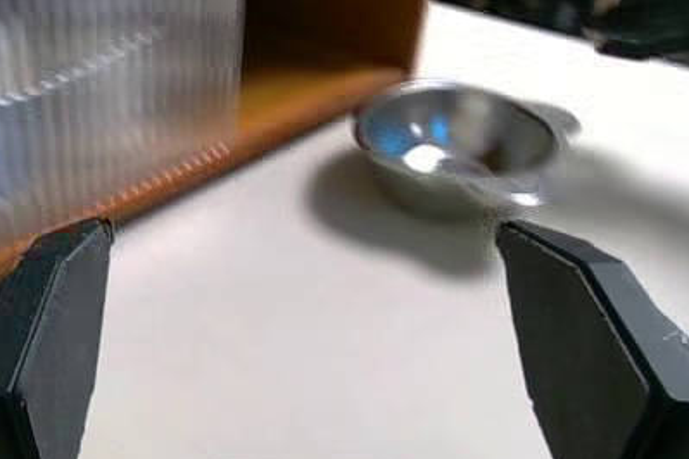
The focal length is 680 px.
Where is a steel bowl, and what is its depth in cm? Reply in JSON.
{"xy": [453, 149], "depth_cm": 44.7}
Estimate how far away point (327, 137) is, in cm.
46.0
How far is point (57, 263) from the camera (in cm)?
8.7
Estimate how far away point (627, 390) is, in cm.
7.4
